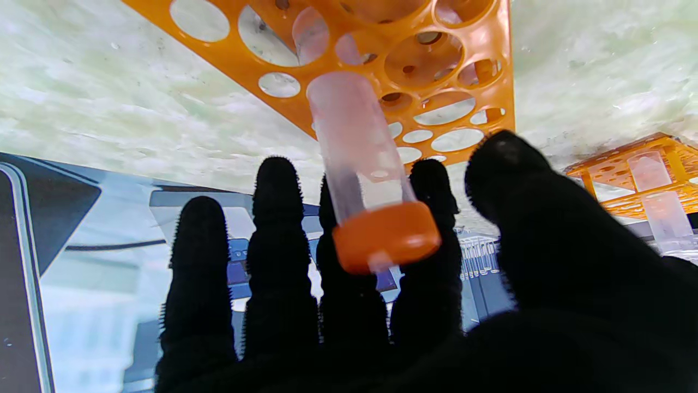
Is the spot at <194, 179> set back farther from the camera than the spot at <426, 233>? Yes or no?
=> Yes.
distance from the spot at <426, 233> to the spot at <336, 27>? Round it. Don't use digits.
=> Seven centimetres.
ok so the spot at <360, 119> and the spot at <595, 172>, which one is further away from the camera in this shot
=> The spot at <595, 172>.
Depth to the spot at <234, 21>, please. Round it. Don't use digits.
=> Nine centimetres.
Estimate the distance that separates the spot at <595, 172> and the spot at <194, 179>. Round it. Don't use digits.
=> Forty-nine centimetres.
